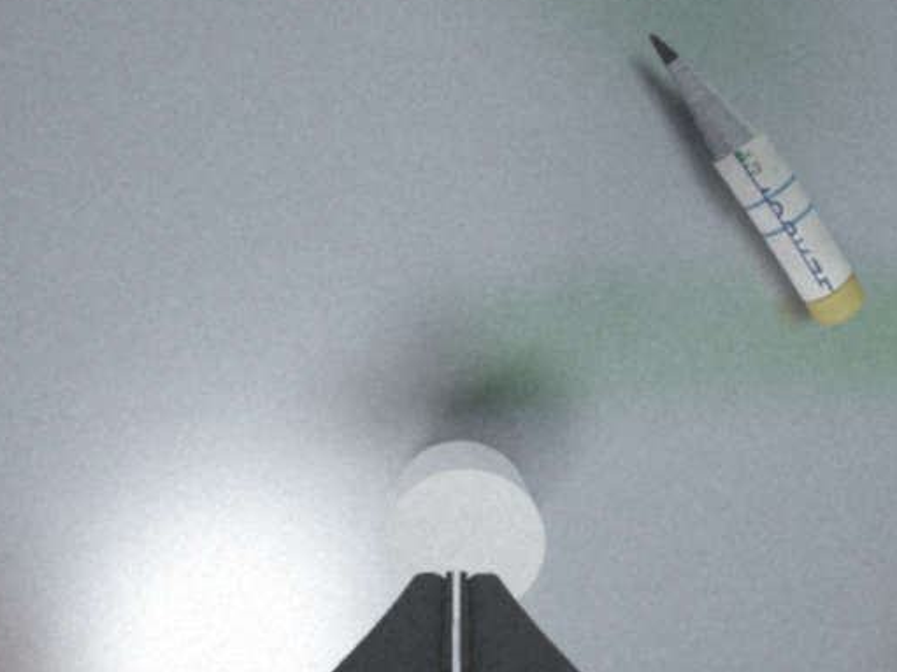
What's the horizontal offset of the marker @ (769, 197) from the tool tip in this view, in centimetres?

Around 8.7 centimetres to the right.

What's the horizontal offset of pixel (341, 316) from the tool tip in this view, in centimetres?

Around 3.2 centimetres to the left.

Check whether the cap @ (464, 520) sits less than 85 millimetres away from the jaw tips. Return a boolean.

True

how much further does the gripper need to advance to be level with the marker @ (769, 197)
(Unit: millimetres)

56 millimetres forward.

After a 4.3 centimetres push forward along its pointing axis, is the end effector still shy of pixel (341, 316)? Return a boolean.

True

